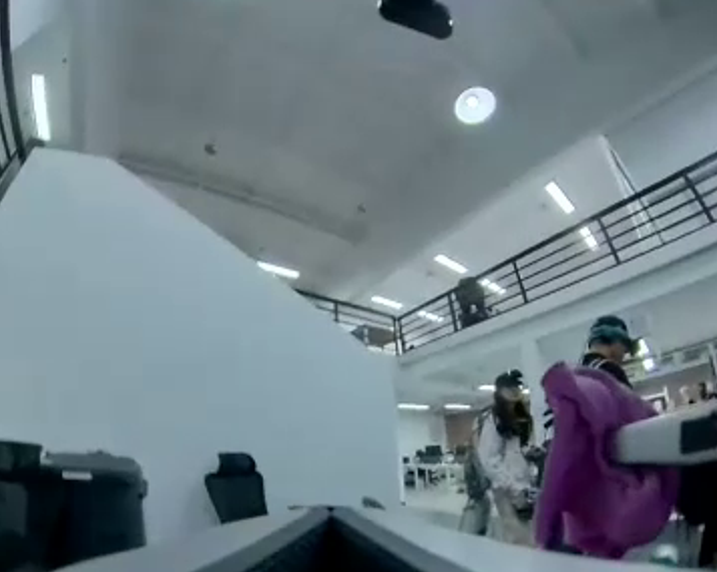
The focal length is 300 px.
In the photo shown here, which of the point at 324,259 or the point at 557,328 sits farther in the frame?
the point at 324,259

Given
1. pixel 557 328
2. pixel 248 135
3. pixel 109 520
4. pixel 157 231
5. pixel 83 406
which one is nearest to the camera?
pixel 109 520

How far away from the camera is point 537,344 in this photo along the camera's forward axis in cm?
393.2

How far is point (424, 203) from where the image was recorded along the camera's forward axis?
20.948 feet

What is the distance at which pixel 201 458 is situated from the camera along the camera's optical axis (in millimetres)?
1725

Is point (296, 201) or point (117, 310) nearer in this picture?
point (117, 310)

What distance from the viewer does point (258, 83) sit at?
456.2cm

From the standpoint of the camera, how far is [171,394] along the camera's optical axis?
181.3 cm

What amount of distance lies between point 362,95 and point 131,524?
19.689 feet

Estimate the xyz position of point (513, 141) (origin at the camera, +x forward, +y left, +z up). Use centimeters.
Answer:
(491.6, -261.4, 254.7)

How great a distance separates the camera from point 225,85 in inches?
176.02

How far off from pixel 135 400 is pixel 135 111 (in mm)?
5315

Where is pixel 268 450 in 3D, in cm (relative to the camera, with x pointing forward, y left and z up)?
(207.8, 71.5, -128.8)

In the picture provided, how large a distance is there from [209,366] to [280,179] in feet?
16.712

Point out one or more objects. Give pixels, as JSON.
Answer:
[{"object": "cloth", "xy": [597, 458]}]

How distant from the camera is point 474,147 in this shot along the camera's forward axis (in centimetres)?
541.4

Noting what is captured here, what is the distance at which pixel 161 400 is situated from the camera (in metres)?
1.746

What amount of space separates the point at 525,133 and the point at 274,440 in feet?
19.064
